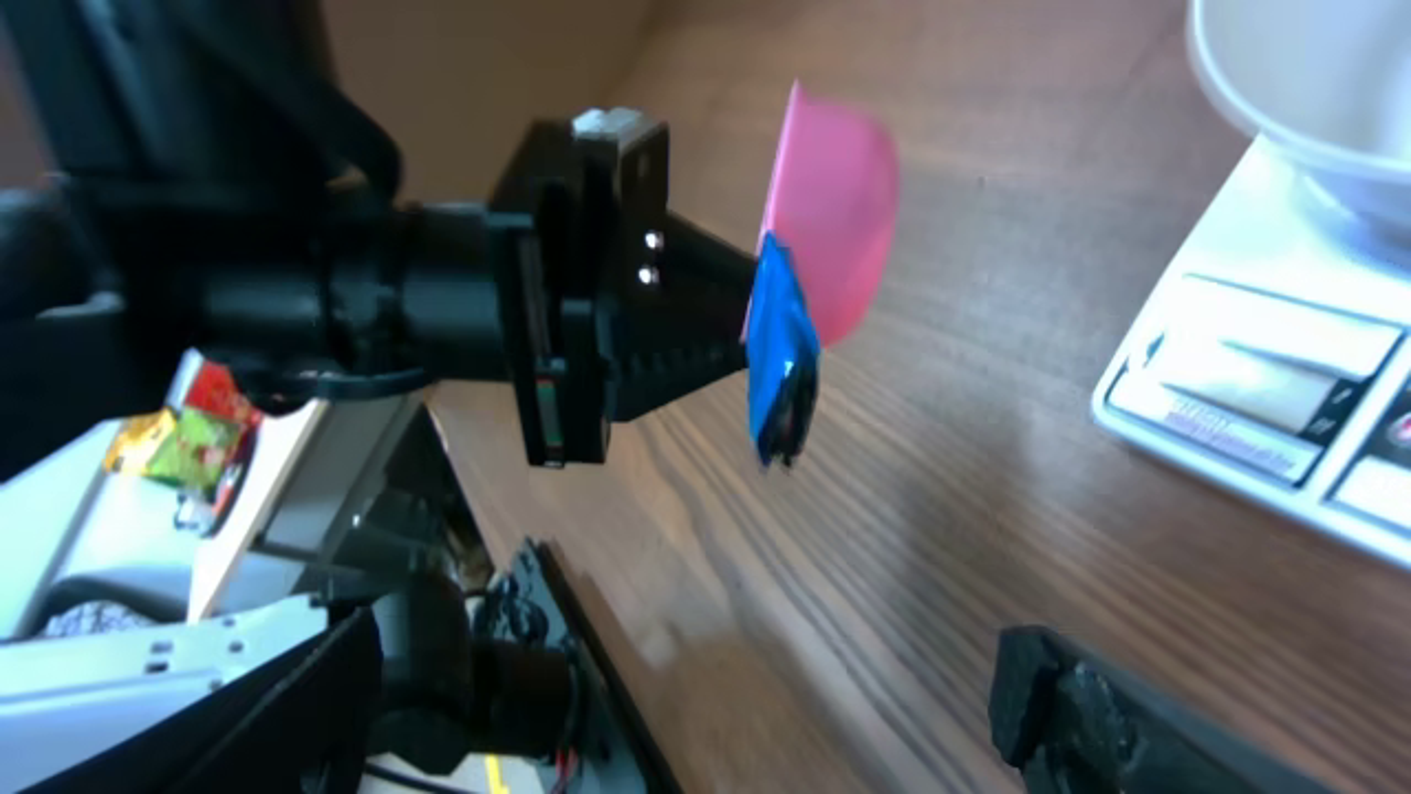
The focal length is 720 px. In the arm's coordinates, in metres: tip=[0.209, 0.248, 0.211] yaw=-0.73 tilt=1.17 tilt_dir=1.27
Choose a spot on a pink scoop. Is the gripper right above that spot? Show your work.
Pink scoop: pixel (834, 186)
Spot straight below the gripper: (1179, 769)
Error right in the picture ≈ 0.004 m
Error up in the picture ≈ 0.126 m
Picture right, in the arm's axes = (cos(yaw), sin(yaw)) = (cos(-0.73), sin(-0.73)) = (0.745, -0.667)
Picture up, in the arm's axes = (-sin(yaw), cos(yaw)) = (0.667, 0.745)
Move = error right · picture right + error up · picture up = 0.004 · (0.745, -0.667) + 0.126 · (0.667, 0.745) = (0.087, 0.091) m
New position = tip + move = (0.209, 0.248) + (0.087, 0.091) = (0.296, 0.339) m
Length of the move = √(0.087² + 0.091²) = 0.126 m
Lined up (within 0.02 m)? 0.126 ≥ 0.02, so no
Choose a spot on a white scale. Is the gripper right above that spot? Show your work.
White scale: pixel (1257, 382)
Spot straight below the gripper: (1179, 769)
Error right in the picture ≈ 0.063 m
Error up in the picture ≈ 0.109 m
Picture right, in the arm's axes = (cos(yaw), sin(yaw)) = (cos(-0.73), sin(-0.73)) = (0.745, -0.667)
Picture up, in the arm's axes = (-sin(yaw), cos(yaw)) = (0.667, 0.745)
Move = error right · picture right + error up · picture up = 0.063 · (0.745, -0.667) + 0.109 · (0.667, 0.745) = (0.120, 0.039) m
New position = tip + move = (0.209, 0.248) + (0.120, 0.039) = (0.329, 0.287) m
Length of the move = √(0.120² + 0.039²) = 0.126 m
Lined up (within 0.02 m)? 0.126 ≥ 0.02, so no
